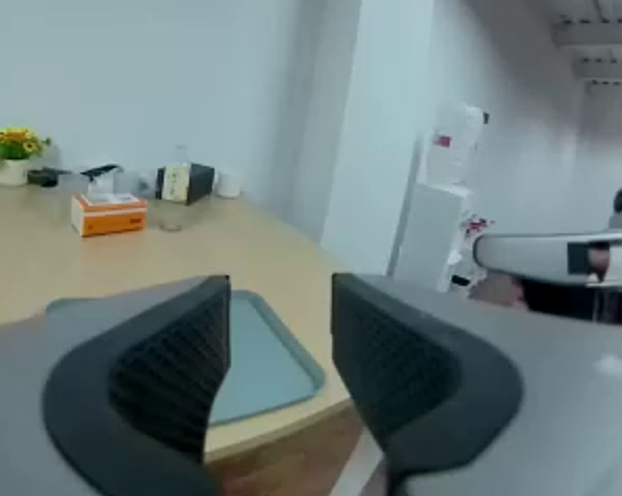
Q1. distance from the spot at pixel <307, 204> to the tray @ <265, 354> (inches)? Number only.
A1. 42.3

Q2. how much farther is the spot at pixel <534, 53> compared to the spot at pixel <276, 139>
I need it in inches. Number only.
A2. 52.0

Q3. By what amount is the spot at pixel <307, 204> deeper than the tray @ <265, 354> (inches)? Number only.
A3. 40.0

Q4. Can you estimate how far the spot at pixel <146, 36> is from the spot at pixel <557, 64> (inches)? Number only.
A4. 193.7

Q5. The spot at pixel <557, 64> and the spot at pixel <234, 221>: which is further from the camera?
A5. spot at pixel <557, 64>

